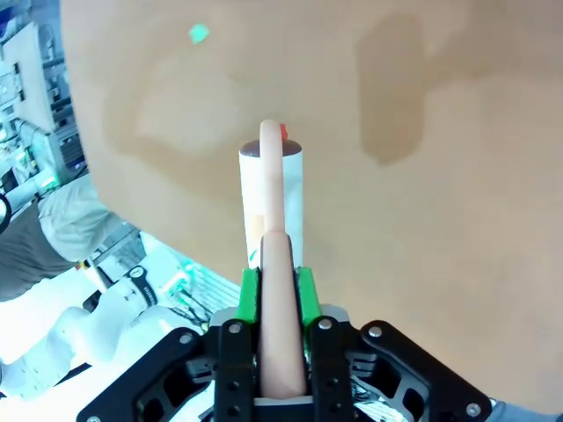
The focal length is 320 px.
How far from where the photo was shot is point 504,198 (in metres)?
0.243

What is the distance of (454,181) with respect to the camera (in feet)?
0.875

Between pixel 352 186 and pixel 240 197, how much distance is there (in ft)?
0.574

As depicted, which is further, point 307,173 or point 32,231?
point 32,231

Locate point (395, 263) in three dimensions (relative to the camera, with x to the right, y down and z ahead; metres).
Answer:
(0.133, 0.054, 0.354)

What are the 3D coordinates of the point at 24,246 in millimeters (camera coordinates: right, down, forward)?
(-1189, 136, 1114)

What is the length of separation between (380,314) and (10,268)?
1.575m

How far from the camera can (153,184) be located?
1.879 feet

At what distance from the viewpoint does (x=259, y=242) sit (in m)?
0.183

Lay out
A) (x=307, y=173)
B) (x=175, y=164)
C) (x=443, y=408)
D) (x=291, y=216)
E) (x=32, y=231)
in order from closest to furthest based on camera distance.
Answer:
(x=443, y=408) < (x=291, y=216) < (x=307, y=173) < (x=175, y=164) < (x=32, y=231)

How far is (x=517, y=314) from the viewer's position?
11.21 inches

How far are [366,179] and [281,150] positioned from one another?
0.184 metres

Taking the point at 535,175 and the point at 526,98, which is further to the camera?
the point at 535,175

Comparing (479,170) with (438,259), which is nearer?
(479,170)

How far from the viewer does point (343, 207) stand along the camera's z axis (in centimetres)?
35.6

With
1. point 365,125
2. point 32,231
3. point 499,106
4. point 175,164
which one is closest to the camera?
point 499,106

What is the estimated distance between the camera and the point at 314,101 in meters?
0.308

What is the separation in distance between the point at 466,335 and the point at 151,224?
0.633m

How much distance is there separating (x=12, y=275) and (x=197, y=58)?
4.839ft

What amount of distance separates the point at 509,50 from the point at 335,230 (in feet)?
0.906

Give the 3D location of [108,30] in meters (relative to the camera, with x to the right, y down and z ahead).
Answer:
(-0.303, -0.327, 0.427)

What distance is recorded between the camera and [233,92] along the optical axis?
36.0 cm

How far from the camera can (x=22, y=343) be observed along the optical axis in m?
2.302
